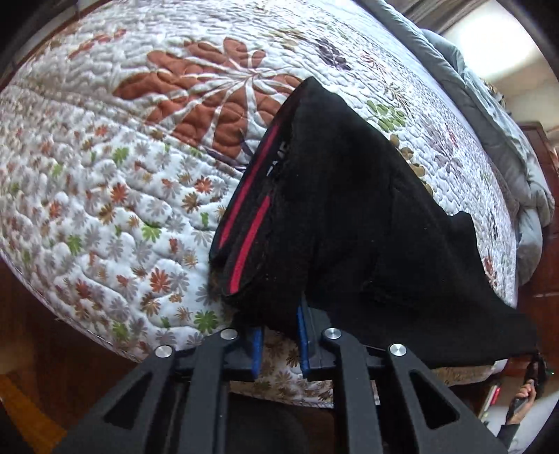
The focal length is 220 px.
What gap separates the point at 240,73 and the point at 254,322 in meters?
0.204

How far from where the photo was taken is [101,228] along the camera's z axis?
0.333ft

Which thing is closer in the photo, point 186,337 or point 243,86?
point 186,337

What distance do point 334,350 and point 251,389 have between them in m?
0.097

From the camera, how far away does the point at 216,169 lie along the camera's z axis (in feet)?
0.465

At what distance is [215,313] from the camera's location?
121 millimetres

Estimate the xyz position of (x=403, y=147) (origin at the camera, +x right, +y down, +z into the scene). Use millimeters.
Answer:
(169, -124, 240)

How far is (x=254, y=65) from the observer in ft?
0.534

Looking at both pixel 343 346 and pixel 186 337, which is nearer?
pixel 343 346

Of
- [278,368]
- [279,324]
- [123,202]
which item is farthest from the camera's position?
[278,368]

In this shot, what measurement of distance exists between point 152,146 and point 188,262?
8.7 centimetres

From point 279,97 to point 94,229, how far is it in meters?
0.183

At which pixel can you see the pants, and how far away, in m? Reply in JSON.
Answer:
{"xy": [349, 224], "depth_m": 0.124}

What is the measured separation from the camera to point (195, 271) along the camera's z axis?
12.2 centimetres

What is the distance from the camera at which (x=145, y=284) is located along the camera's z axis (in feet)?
0.354

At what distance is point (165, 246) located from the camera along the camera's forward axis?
117 mm

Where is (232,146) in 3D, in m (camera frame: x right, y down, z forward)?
(-0.035, -0.068, 0.148)

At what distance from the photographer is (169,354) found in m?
0.061
